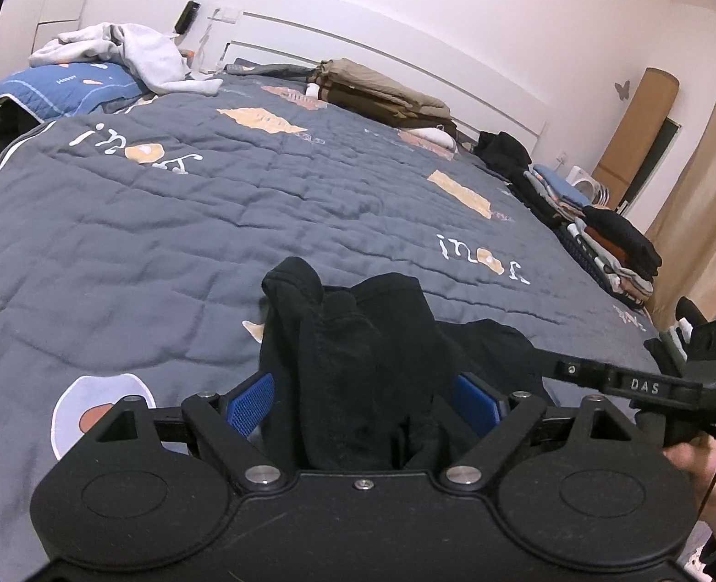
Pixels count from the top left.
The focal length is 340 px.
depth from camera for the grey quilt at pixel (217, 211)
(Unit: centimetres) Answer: It's about 32.9 centimetres away.
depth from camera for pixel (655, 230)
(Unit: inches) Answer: 51.8 inches, roughly.
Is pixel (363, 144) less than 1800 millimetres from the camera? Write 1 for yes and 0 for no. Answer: 1
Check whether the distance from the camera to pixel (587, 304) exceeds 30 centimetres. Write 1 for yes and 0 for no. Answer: 1
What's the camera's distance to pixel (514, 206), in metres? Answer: The camera is 1.051 metres from pixel (514, 206).
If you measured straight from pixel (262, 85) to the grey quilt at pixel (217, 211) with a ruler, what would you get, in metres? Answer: The distance is about 1.032 metres.
